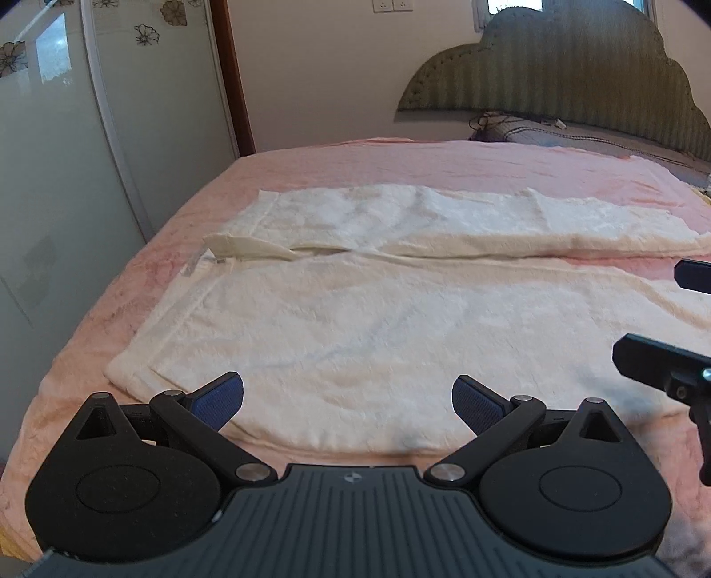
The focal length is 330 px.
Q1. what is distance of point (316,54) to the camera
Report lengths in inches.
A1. 51.6 in

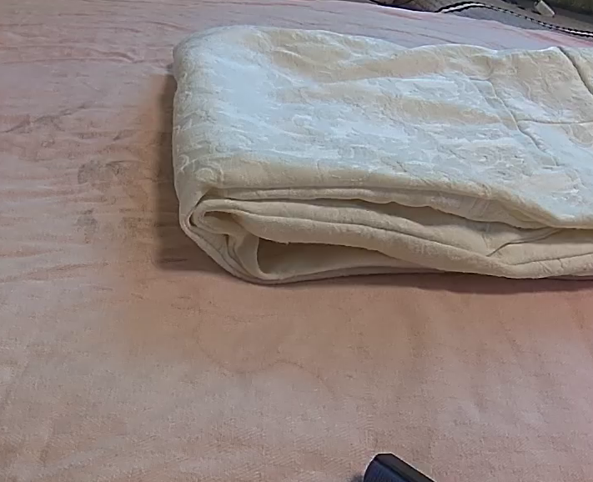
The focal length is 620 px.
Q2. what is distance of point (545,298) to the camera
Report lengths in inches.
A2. 8.6 in

